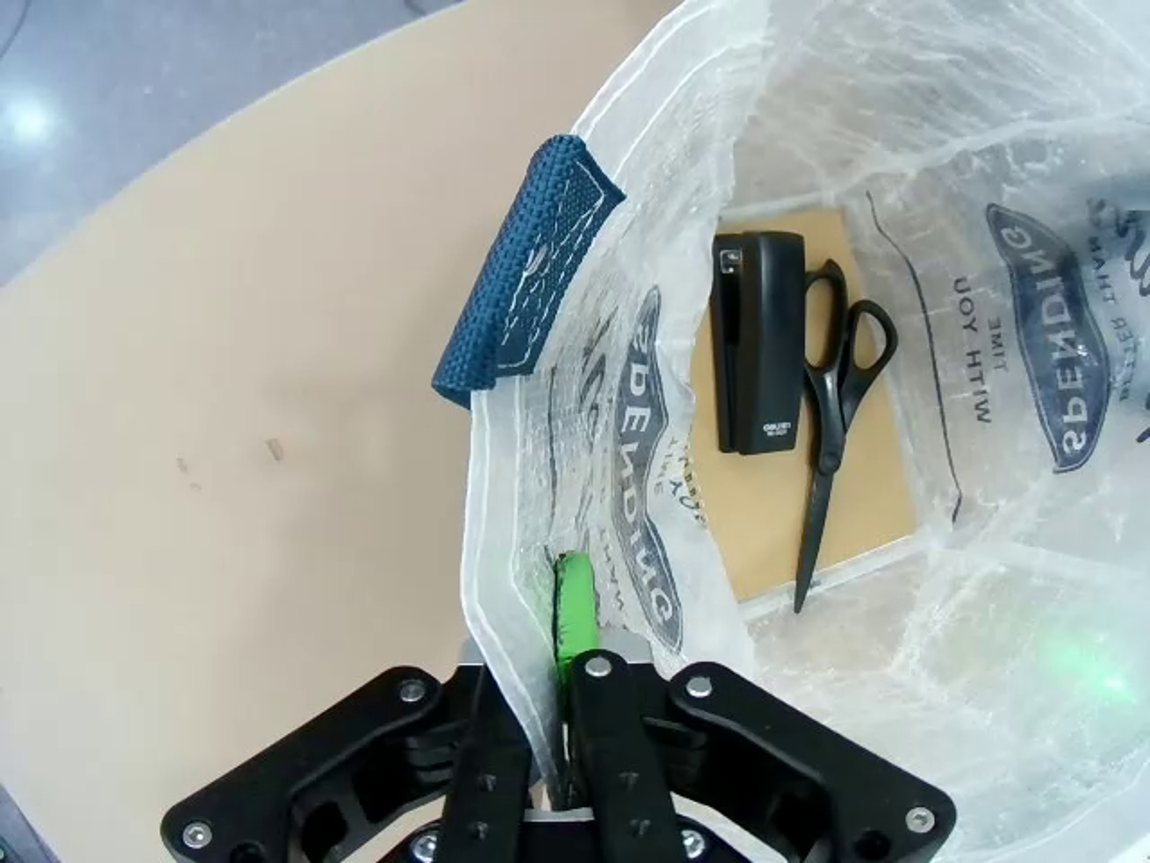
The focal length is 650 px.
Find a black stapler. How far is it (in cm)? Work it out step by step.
Position in the image: (760, 279)
Edges: (757, 232), (757, 452)
Size in pixels = 452 - 232 = 220 px
True size: about 10.8 cm
Distance from the camera = focal length * true size / size in pixels = 650 * 10.8 / 220 = 31.9 cm
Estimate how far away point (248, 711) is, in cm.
33.2
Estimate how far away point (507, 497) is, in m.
0.108
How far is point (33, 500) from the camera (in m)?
0.308
